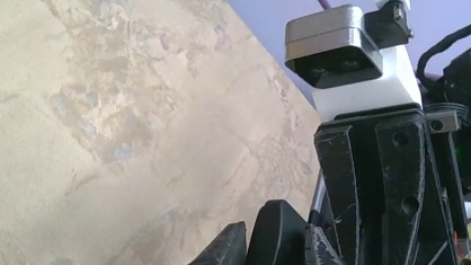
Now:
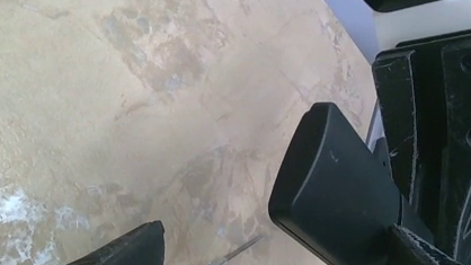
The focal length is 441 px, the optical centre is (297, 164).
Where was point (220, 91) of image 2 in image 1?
[169, 156]
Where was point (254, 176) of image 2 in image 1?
[205, 235]
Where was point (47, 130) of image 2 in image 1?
out of view
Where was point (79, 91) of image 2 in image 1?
[29, 171]
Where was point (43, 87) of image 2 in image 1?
out of view
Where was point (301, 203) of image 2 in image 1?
moved
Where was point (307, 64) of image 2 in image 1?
[255, 119]
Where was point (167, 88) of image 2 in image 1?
[117, 158]
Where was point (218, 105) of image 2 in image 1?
[167, 169]
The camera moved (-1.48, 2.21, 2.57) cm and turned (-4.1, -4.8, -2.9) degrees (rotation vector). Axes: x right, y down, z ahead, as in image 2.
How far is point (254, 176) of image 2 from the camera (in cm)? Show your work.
In image 1: (205, 235)
Lens distortion: small
Without the rotation = (205, 235) rotated by (4.1, 4.8, 2.9) degrees = (241, 198)
Shift in y = 198 - 176 = 22 px
Pixels from centre = 198 - 164 = 34 px
Depth = (focal length × move down - pixels from centre × move ahead) / shift = (441 × 2.21 - 34 × 2.57) / 22 = (974.61 - 87.38) / 22 = 887.23 / 22 = 40.3 cm
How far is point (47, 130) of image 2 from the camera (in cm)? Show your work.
In image 1: out of view, so can't triangulate
Estimated depth ≈ 26.6 cm
